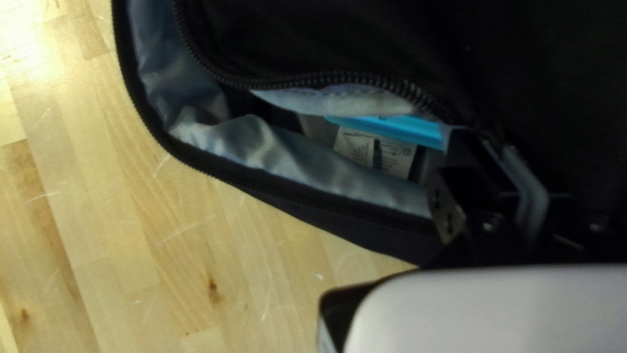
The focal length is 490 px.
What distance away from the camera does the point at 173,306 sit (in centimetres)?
33.0

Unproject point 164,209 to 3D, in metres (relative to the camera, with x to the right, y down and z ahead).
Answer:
(-0.100, 0.022, 0.324)

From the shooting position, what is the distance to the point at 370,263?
0.327 m

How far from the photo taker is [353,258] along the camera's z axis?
327mm

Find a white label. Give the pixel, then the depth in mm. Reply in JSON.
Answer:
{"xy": [376, 153], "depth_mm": 310}

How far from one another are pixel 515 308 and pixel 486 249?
31 millimetres

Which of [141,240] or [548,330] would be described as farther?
[141,240]

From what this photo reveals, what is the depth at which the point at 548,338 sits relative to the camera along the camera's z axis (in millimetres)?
77

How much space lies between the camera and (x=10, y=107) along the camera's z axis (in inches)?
12.51

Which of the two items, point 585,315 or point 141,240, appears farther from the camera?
point 141,240

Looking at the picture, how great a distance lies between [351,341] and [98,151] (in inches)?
11.10

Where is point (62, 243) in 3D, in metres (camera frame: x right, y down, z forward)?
(-0.171, 0.045, 0.327)

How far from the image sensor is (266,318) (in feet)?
1.086

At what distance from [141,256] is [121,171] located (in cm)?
5.9

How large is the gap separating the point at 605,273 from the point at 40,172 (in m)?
0.331

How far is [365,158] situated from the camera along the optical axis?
311 millimetres

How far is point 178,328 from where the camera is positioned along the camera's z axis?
1.088 feet

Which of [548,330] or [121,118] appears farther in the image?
[121,118]

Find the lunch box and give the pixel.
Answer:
[401, 132]
